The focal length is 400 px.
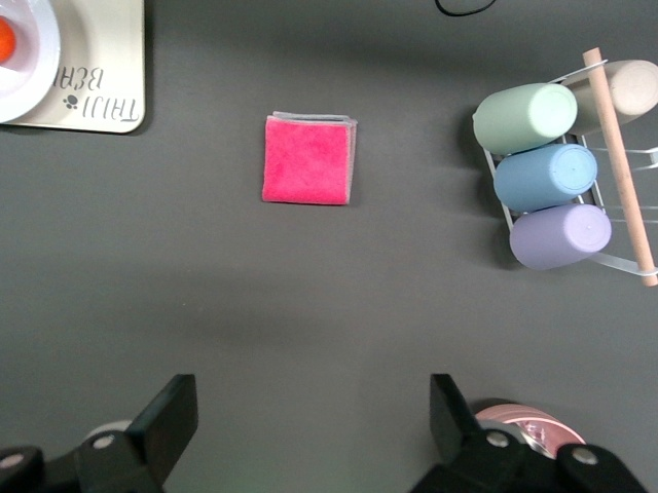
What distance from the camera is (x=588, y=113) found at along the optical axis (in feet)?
1.362

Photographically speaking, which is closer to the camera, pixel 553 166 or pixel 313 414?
pixel 553 166

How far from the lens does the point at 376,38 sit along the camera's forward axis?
531 millimetres

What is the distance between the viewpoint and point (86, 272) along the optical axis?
0.596 m

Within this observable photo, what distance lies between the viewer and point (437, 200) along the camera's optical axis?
56.6 centimetres

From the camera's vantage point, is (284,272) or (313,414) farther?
(313,414)

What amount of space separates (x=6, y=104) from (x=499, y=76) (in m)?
0.683

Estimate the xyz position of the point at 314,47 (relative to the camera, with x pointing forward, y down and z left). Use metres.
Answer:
(0.535, -0.271, 0.024)

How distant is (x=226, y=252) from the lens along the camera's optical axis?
0.586 metres

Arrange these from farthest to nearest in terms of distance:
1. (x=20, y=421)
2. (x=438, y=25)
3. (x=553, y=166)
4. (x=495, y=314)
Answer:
(x=20, y=421)
(x=495, y=314)
(x=438, y=25)
(x=553, y=166)

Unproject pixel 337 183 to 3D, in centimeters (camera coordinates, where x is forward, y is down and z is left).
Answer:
(54.4, -8.8, -0.8)

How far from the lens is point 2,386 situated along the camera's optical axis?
63.0cm

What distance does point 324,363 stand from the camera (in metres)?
0.613

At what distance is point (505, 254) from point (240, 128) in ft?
1.378

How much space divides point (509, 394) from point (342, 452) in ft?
0.912

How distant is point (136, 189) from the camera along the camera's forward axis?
57.4cm

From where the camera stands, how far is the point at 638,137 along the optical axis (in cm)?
54.4

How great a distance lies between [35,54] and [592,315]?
2.888ft

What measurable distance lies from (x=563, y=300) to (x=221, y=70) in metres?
0.593

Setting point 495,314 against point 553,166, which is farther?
point 495,314

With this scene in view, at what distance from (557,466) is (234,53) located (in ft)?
1.890

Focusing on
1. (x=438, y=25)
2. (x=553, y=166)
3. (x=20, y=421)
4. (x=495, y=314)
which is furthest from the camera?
(x=20, y=421)

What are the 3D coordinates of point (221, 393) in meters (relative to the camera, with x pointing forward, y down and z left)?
(0.625, 0.230, 0.174)
